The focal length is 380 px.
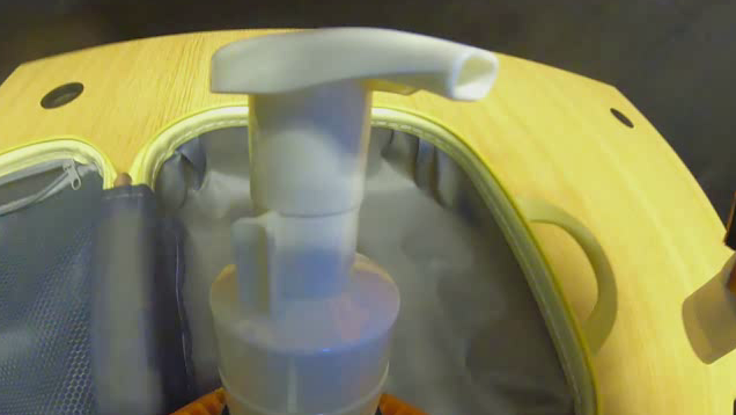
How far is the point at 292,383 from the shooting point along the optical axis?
0.076 m

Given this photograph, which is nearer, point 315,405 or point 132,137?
point 315,405

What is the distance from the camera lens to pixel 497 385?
20.9 cm

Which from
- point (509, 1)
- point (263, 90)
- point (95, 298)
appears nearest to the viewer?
point (263, 90)

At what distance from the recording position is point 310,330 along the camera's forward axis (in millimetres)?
77

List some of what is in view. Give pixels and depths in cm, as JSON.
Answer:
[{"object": "white pump-top bottle", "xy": [304, 283], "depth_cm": 8.0}, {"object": "open grey fabric suitcase", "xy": [27, 341], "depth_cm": 13.9}]

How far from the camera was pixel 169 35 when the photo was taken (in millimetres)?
444

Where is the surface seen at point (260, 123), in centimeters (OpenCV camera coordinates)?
(-2.0, -1.9, 6.9)

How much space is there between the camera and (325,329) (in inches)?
3.06

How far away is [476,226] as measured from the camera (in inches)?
10.29

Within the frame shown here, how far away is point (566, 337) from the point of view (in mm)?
182

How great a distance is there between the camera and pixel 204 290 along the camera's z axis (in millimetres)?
217

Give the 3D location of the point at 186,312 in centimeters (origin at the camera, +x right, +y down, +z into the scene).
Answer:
(-11.1, 7.3, 20.0)

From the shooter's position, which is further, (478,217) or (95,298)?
(478,217)

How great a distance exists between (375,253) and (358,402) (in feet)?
0.596

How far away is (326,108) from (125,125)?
0.371 metres

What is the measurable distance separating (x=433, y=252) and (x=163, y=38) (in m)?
0.512

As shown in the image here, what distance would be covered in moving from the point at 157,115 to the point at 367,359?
38.4 cm
